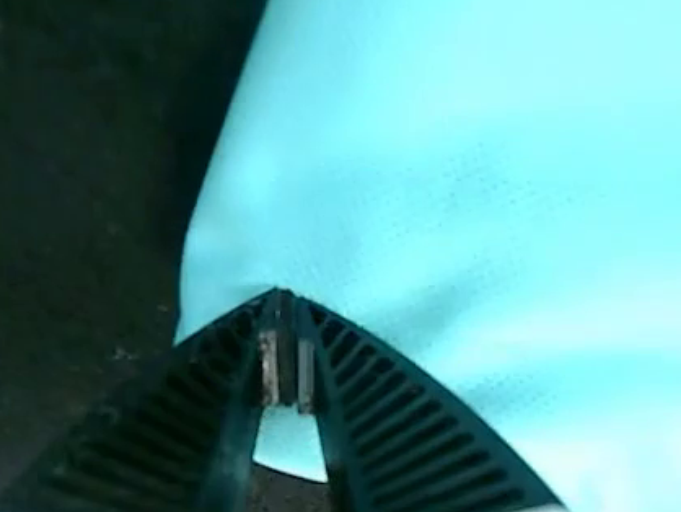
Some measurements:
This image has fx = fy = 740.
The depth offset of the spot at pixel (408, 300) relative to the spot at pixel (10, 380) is -33 millimeters.
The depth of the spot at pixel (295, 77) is 122 millimeters.
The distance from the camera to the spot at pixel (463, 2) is 117 millimeters.
